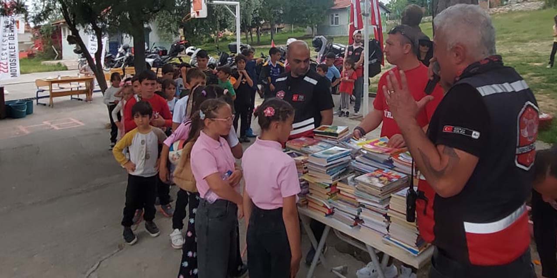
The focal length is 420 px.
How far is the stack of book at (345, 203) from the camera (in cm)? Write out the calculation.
Endpoints: (343, 178), (353, 227)
Physical size ≈ 29.0 cm
Apparent size = √((353 − 343)² + (227 − 178)²) = 50 px
Depth = focal length × physical size ÷ apparent size = 420 × 29.0 ÷ 50 = 243.6 cm
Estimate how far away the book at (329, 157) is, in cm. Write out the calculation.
Endpoints: (309, 162), (350, 150)
Physical size ≈ 25.9 cm
Apparent size = √((350 − 309)² + (162 − 150)²) = 43 px
Depth = focal length × physical size ÷ apparent size = 420 × 25.9 ÷ 43 = 253.0 cm
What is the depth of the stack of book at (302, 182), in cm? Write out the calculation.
Endpoints: (290, 150), (304, 205)
Physical size ≈ 35.6 cm
Apparent size = √((304 − 290)² + (205 − 150)²) = 57 px
Depth = focal length × physical size ÷ apparent size = 420 × 35.6 ÷ 57 = 262.3 cm
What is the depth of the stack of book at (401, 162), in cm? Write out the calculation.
Endpoints: (407, 151), (407, 174)
Physical size ≈ 12.8 cm
Apparent size = 174 − 151 = 23 px
Depth = focal length × physical size ÷ apparent size = 420 × 12.8 ÷ 23 = 233.7 cm
